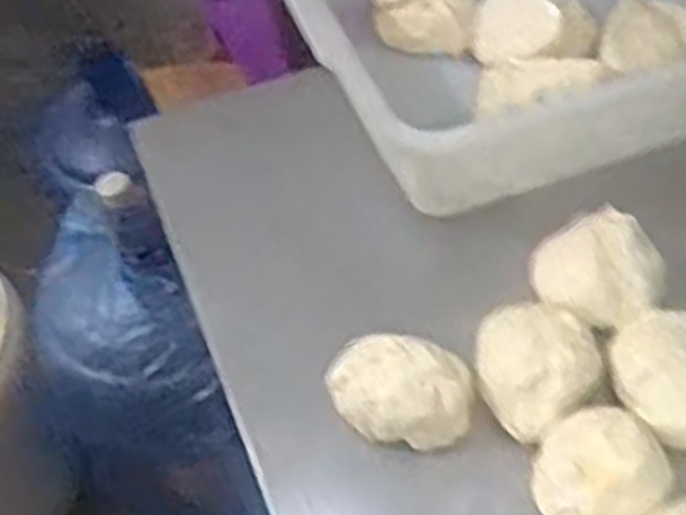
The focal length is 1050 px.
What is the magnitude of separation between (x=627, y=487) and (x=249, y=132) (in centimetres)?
35.4

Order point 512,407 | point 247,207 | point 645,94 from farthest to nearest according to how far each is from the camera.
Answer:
point 247,207 > point 645,94 > point 512,407

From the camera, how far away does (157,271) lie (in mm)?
1117

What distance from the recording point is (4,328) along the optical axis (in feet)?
3.998

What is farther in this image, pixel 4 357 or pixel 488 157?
pixel 4 357

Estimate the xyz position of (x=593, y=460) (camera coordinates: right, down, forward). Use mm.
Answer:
(122, 99, 504)

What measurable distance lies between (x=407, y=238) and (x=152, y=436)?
0.568 meters

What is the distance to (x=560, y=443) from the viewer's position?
1.727 feet

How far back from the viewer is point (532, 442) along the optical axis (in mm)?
545

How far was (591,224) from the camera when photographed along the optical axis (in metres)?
0.601

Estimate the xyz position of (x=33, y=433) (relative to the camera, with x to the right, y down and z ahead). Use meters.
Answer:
(-0.327, 0.187, 1.159)

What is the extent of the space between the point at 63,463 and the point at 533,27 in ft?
2.461

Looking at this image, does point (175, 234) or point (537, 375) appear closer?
point (537, 375)

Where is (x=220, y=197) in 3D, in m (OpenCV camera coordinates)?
(-0.081, -0.041, 0.722)

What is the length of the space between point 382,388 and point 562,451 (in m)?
0.097

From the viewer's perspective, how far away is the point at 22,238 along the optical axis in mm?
1849

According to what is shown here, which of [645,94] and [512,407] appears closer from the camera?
[512,407]

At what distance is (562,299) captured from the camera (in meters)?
0.596

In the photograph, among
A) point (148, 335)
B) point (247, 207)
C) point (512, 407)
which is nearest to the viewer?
point (512, 407)

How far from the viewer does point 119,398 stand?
3.728 ft

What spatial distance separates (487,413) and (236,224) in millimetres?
247

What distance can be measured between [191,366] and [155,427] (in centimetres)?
9.4

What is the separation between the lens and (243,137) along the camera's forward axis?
71.8 centimetres
